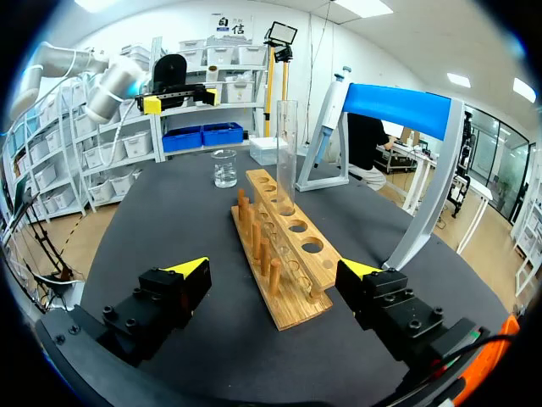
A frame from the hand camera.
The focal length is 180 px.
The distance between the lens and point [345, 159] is 44.7 cm.
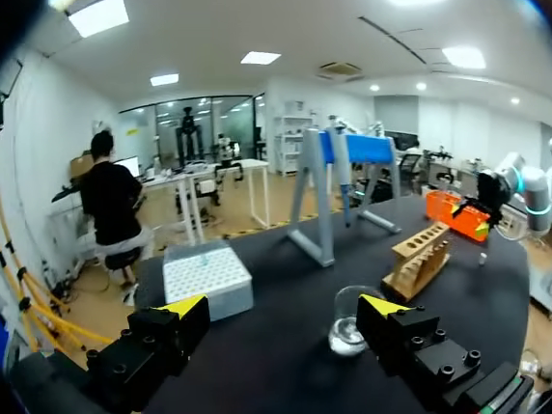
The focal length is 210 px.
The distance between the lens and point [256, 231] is 225.2 cm.
